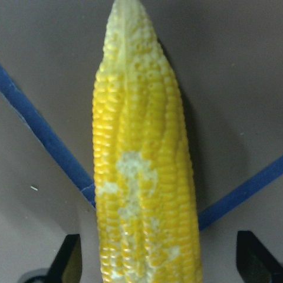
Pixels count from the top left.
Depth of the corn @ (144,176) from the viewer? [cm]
11.5 cm.
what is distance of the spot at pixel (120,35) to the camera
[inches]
4.7 in.
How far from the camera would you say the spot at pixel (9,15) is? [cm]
14.2 cm.
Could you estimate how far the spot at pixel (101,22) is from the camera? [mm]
146 mm.
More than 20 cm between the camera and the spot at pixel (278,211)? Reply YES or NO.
NO.
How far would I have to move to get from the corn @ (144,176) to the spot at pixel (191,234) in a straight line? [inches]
1.4 in.
